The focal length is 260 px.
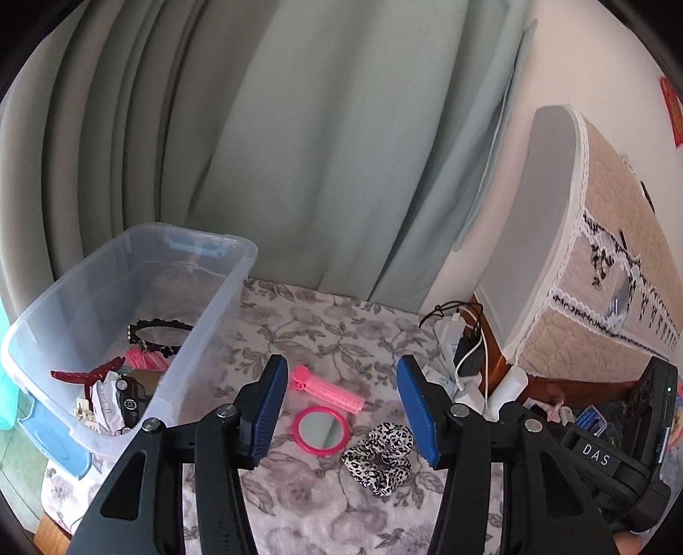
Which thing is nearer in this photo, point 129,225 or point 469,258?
point 129,225

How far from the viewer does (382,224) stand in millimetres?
469

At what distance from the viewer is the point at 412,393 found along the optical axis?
9.2 centimetres

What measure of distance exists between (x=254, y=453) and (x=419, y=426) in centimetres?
5.6

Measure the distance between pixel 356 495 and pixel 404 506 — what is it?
0.215ft

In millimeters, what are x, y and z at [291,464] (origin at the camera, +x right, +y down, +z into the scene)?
(-59, 218, 269)

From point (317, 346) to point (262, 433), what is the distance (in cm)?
39.0

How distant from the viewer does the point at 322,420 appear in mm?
336

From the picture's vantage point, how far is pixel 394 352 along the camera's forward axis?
493 mm

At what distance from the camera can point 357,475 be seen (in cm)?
27.3

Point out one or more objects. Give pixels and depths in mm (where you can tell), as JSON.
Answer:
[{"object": "pink hair roller", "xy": [329, 391], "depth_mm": 375}, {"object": "leopard scrunchie", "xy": [380, 459], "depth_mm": 298}, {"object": "red hair clip", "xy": [88, 376]}, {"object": "black headband", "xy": [158, 337], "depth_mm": 358}, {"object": "pink round mirror", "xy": [322, 429]}, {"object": "green curtain", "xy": [299, 149]}]

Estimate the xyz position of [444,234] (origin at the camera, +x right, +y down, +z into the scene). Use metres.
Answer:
(0.221, -0.114, 0.513)

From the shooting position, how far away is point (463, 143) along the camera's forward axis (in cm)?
39.7

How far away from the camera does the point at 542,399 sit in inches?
17.26

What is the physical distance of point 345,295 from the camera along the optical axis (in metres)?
0.577

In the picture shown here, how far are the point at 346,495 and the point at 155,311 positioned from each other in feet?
1.444

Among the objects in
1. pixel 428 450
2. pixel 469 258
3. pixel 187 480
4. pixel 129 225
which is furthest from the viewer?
pixel 469 258

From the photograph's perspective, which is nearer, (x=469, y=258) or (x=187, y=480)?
(x=187, y=480)
